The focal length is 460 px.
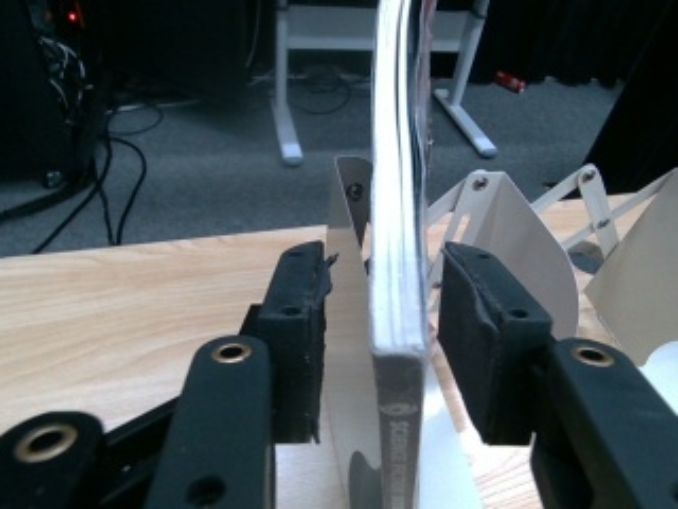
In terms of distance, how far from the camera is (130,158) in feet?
5.018

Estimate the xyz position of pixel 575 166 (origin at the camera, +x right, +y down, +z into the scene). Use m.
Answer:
(0.930, -0.346, 1.802)

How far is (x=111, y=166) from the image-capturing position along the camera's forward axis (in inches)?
58.66

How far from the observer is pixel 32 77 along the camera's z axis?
1.177m

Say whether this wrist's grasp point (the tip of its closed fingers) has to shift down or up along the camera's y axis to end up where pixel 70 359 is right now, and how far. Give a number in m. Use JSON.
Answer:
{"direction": "down", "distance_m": 0.067}

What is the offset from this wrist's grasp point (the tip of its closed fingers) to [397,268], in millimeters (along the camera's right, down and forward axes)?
(-3, -6, -62)

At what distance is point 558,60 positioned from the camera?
2.244 metres

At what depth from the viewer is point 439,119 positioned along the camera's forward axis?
194.5 cm

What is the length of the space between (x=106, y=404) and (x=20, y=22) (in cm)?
118.9

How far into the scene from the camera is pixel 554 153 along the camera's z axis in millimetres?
1855

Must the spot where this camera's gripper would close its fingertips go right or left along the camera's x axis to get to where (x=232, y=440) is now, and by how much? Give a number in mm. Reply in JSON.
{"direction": "left", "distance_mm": 22}

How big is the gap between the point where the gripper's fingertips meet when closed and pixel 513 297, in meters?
0.039

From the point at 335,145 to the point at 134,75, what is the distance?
80.5 cm

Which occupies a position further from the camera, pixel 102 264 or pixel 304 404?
pixel 102 264

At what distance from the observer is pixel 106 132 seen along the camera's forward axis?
5.272ft

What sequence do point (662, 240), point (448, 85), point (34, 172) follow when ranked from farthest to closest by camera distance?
1. point (448, 85)
2. point (34, 172)
3. point (662, 240)

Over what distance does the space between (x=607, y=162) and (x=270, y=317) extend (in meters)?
1.643

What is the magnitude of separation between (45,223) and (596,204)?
139.6 centimetres

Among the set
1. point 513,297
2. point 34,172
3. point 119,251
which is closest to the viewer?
point 513,297

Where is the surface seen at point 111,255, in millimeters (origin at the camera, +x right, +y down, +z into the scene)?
(-195, 1, 393)

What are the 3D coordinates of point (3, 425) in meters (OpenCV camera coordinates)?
(-0.212, 0.108, 0.288)

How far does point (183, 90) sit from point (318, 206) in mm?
704

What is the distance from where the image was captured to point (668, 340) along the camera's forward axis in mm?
318

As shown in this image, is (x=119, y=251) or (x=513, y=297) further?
(x=119, y=251)

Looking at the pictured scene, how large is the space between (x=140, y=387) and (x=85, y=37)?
5.575 ft

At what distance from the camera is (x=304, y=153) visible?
165.1 centimetres

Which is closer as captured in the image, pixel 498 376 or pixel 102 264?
pixel 498 376
